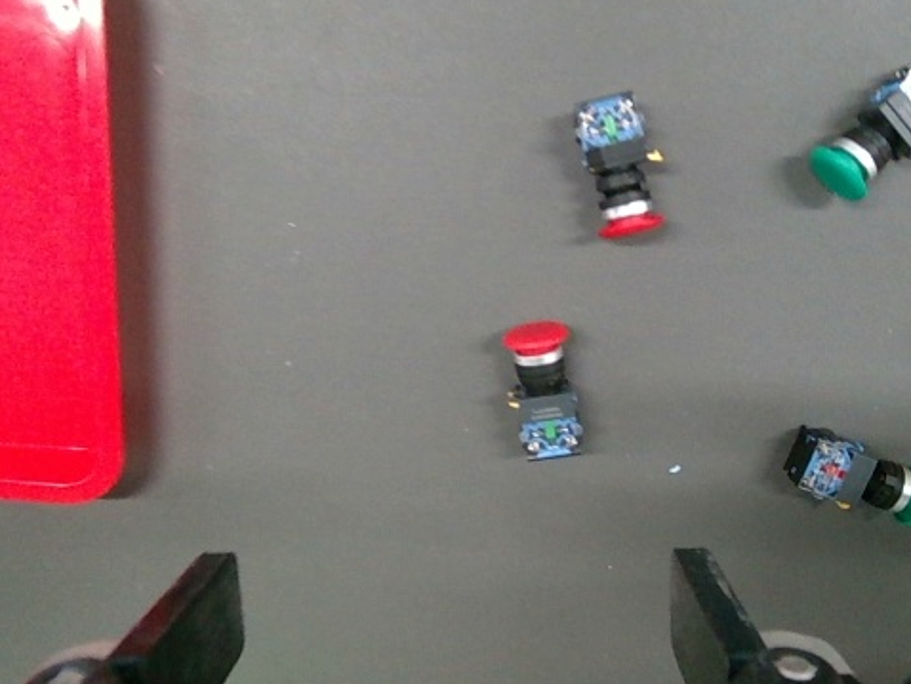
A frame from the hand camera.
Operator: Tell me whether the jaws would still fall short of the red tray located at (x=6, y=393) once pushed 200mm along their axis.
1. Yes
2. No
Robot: 1.
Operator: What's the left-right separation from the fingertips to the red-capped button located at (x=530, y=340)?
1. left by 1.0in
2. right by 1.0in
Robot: 2.
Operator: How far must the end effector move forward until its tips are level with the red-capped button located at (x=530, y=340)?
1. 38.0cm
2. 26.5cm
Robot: 2.
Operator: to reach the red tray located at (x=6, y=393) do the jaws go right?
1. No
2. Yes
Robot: 1.
